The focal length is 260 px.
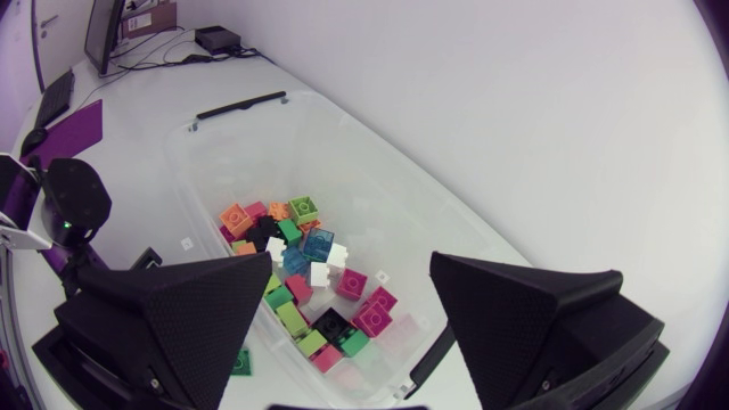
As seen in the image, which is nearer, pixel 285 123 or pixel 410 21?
pixel 285 123

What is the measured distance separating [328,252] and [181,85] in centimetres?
62.2

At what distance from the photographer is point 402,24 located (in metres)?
0.437

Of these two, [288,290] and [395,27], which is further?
[395,27]

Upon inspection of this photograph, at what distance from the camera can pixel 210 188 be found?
0.268m

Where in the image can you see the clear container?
(262,171)

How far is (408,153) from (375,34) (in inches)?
10.98

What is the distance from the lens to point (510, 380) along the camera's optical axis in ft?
0.156

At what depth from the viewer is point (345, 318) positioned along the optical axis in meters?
0.298

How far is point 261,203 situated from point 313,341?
197mm

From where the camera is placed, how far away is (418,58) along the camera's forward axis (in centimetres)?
45.6

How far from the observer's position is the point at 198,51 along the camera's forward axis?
28.66 inches

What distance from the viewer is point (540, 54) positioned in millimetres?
298

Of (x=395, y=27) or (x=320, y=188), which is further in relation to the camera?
(x=395, y=27)

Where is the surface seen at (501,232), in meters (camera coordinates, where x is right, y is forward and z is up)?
(0.317, 0.489, -0.088)

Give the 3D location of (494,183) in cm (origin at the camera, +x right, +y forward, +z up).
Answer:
(28.0, 46.2, 1.6)

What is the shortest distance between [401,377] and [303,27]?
2.503 ft

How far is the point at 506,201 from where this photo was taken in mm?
459
